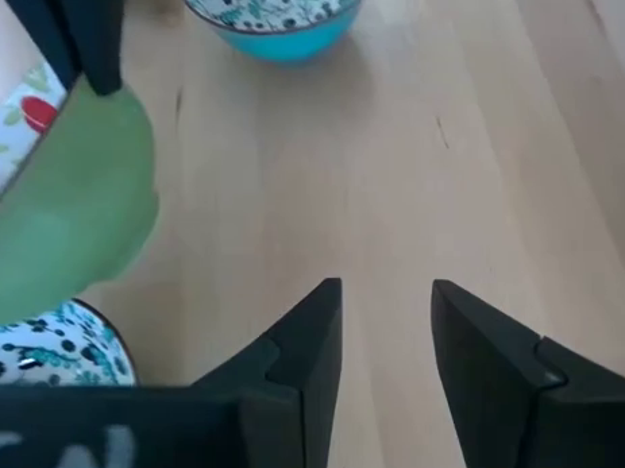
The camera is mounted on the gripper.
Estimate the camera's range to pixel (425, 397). 20.8 centimetres.
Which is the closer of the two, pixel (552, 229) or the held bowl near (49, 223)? The held bowl near (49, 223).
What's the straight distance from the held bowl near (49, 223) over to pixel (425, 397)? 17.2 centimetres.
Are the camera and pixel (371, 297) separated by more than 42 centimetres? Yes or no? No.
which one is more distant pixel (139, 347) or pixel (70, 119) Pixel (139, 347).
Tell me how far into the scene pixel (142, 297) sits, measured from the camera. 24.6 centimetres.
